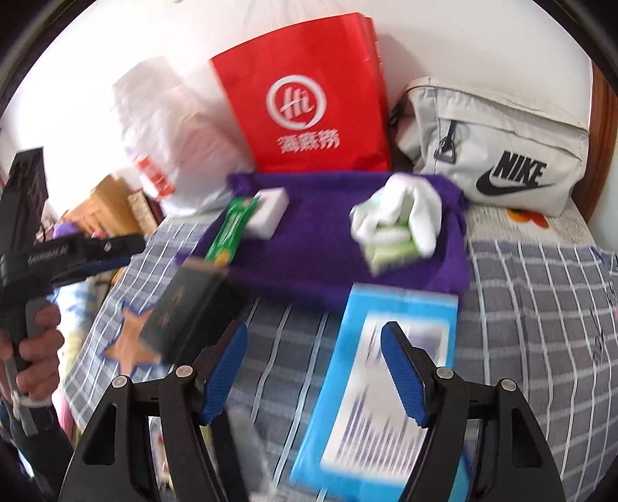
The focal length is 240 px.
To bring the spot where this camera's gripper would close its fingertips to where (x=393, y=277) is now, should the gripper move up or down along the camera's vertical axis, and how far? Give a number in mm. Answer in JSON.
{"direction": "up", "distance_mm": 22}

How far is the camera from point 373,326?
0.535 ft

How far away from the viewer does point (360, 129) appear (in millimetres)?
286

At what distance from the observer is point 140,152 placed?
0.29m

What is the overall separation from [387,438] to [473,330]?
141mm

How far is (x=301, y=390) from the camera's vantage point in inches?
7.77

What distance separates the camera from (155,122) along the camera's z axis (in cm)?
26.2

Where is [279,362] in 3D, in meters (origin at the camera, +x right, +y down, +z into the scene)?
(-0.034, 0.098, 0.221)

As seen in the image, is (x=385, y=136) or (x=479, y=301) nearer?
(x=479, y=301)

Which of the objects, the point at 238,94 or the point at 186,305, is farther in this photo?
the point at 238,94

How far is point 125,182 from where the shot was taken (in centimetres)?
68.1

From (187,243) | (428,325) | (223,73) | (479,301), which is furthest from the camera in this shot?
(187,243)

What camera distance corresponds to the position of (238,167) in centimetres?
39.4

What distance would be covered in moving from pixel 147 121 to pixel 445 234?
45.5 cm

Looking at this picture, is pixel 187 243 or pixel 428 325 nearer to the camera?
pixel 428 325

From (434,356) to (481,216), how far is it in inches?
9.76

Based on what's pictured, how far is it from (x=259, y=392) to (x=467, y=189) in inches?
14.25

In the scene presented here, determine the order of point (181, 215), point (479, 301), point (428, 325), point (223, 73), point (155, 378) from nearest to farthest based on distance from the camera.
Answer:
point (428, 325), point (479, 301), point (155, 378), point (223, 73), point (181, 215)

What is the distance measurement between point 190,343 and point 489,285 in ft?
1.04

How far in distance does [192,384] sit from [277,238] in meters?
0.27

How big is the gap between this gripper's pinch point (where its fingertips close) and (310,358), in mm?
103

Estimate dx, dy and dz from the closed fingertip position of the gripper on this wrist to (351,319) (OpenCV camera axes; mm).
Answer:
(27, 5, 43)

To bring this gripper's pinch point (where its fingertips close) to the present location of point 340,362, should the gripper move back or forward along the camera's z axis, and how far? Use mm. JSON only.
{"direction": "forward", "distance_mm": 25}

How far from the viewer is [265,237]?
33.0 centimetres

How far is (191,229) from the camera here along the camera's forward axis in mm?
410

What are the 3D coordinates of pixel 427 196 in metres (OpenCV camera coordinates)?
(0.115, -0.068, 0.215)

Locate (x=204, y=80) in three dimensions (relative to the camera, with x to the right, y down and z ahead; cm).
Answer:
(-23.2, -38.8, 35.3)
